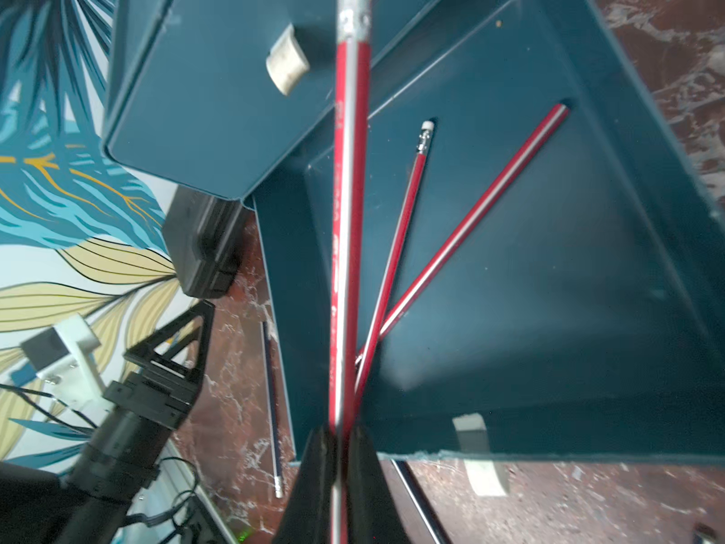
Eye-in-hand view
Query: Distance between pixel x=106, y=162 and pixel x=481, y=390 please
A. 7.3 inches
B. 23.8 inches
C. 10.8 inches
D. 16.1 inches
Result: B
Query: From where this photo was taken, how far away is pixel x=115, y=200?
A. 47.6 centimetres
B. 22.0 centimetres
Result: A
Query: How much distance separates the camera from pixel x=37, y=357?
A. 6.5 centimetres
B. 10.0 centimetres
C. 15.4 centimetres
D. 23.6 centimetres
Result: D
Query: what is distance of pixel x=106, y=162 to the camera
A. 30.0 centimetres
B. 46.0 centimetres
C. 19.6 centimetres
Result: B
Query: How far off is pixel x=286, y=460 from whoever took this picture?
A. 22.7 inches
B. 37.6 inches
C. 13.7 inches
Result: C
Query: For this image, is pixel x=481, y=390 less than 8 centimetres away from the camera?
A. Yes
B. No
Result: B
